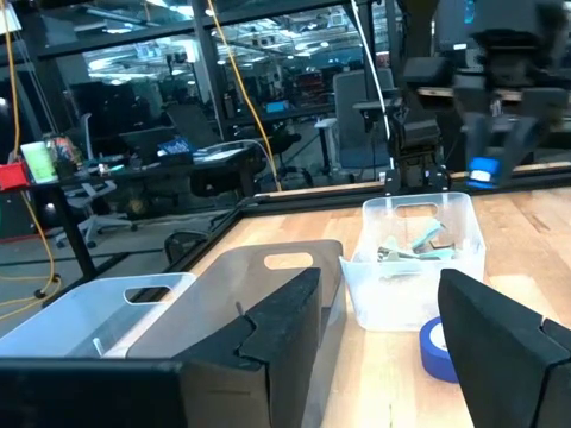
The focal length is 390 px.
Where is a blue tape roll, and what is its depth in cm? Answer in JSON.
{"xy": [437, 360], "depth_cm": 33.5}
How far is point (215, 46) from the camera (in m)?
3.315
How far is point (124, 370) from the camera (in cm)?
3.5
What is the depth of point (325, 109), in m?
3.446
